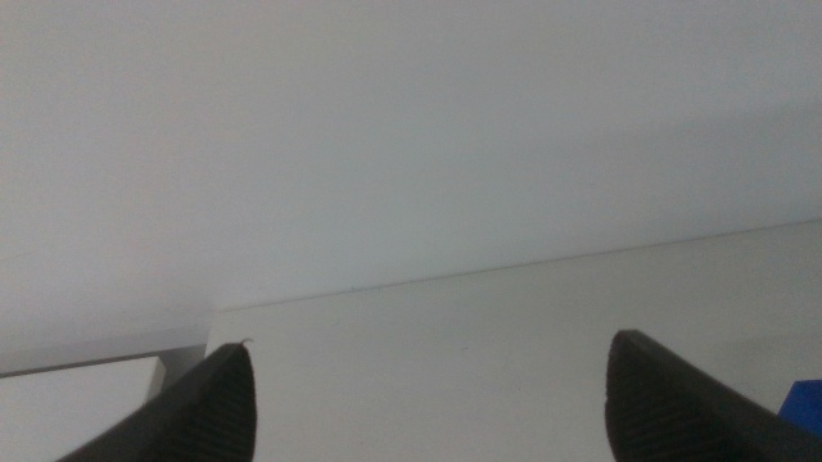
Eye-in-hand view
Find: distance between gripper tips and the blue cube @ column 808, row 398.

14.8 in

